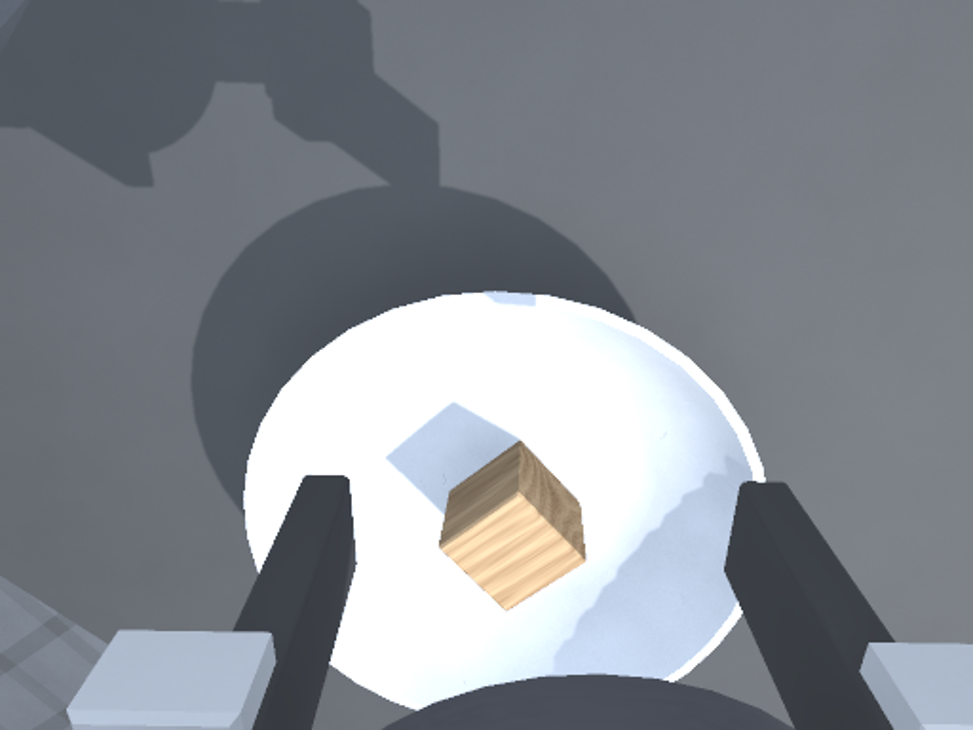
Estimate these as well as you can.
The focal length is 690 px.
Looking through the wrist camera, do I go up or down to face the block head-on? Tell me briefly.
Move the hand down.
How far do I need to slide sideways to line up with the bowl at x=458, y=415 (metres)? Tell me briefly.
I'd say 0.021 m left.
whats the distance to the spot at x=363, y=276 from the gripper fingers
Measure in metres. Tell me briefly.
The spot at x=363, y=276 is 0.124 m away.
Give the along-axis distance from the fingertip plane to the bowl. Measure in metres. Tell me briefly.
Approximately 0.105 m.
